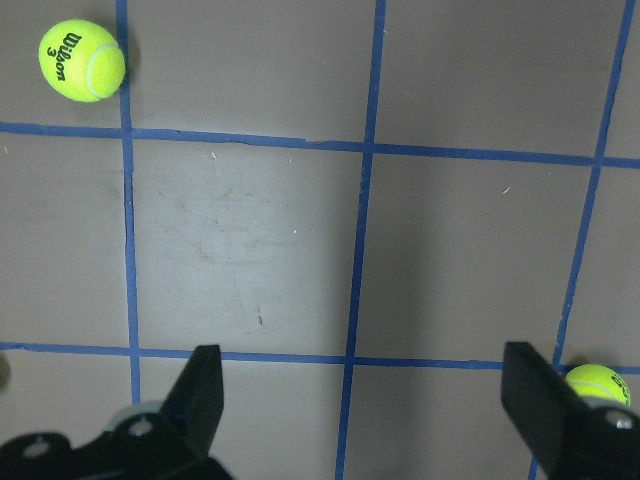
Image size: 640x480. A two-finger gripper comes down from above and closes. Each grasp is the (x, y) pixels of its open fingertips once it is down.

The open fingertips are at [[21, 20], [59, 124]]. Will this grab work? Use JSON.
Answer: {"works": false, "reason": "slips"}

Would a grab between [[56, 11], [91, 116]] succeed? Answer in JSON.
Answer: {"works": true}

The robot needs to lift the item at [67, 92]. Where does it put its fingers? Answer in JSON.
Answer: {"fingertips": [[80, 112], [92, 9]]}

